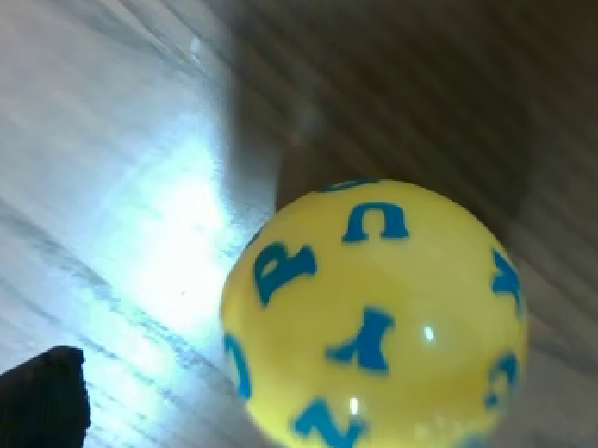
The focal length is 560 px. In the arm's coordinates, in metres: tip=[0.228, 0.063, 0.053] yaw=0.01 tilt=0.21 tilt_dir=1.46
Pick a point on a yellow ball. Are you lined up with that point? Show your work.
Yellow ball: at (373, 335)
Spot straight below the gripper: (339, 376)
Error right in the image: about 0.006 m
Error up in the image: about 0.007 m
Image right, in the arm's axes = (cos(yaw), sin(yaw)) = (cos(0.01), sin(0.01)) = (1.000, 0.010)
Image up, in the arm's axes = (-sin(yaw), cos(yaw)) = (-0.010, 1.000)
Move = error right * image right + error up * image up = 0.006 * (1.000, 0.010) + 0.007 * (-0.010, 1.000) = (0.006, 0.007) m
Target = tip + move = (0.228, 0.063) + (0.006, 0.007) = (0.234, 0.070) m
Distance to move = sqrt(0.006^2 + 0.007^2) = 0.009 m
Lined up (within 0.02 m)? 0.009 < 0.02, so yes
